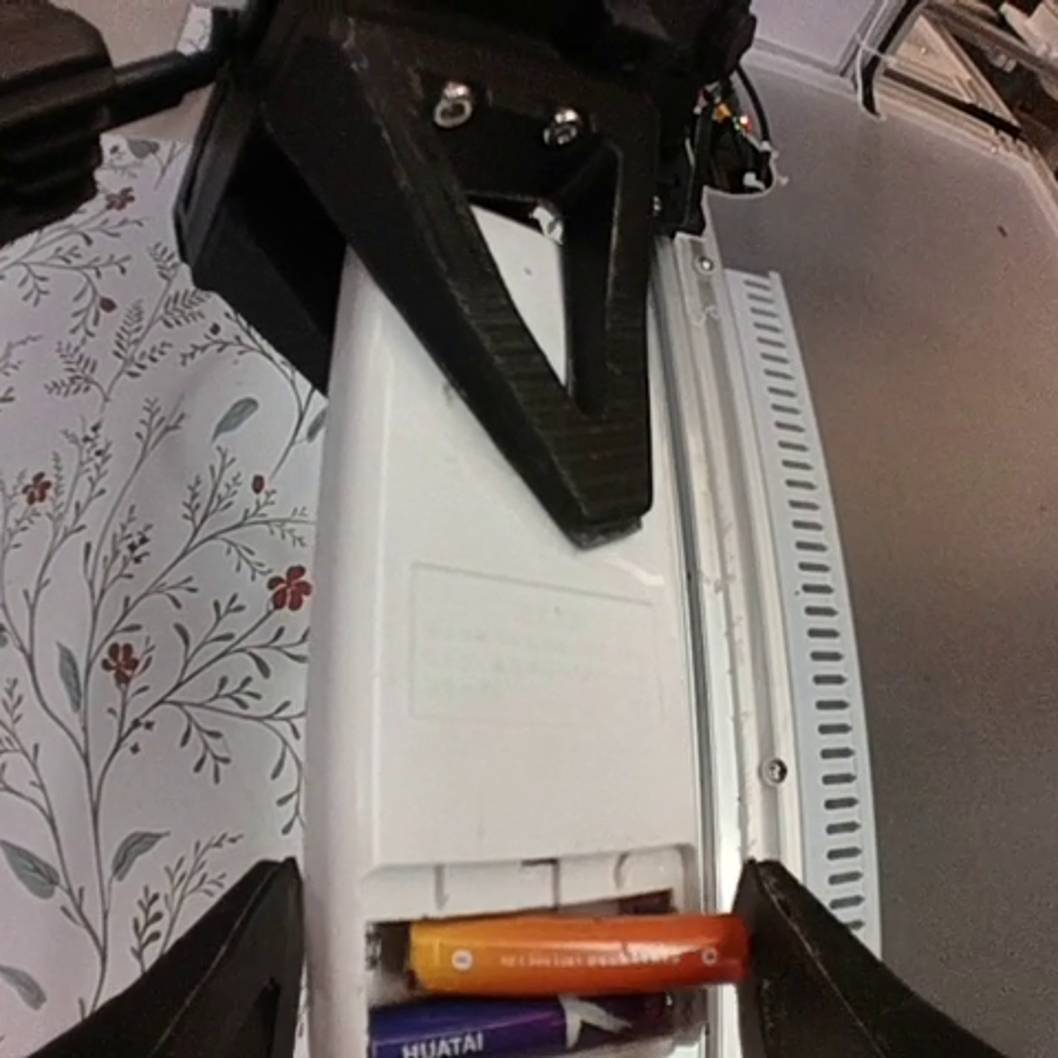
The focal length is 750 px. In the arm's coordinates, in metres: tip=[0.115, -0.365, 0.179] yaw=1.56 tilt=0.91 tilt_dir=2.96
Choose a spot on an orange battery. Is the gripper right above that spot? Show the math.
Orange battery: at (530, 953)
Going straight down, the gripper lands at: (518, 906)
Gap right in the image ~ -0.003 m
Gap up in the image ~ -0.004 m
Image right, in the arm's axes = (cos(yaw), sin(yaw)) = (cos(1.56), sin(1.56)) = (0.011, 1.000)
Image up, in the arm's axes = (-sin(yaw), cos(yaw)) = (-1.000, 0.011)
Move = gap right * image right + gap up * image up = -0.003 * (0.011, 1.000) + (-0.004) * (-1.000, 0.011) = (0.004, -0.003) m
Target = tip + move = (0.115, -0.365) + (0.004, -0.003) = (0.119, -0.368) m
Length of the move = sqrt(0.004**2 + (-0.003)**2) = 0.005 m
Lined up (within 0.02 m)? 0.005 < 0.02, so yes
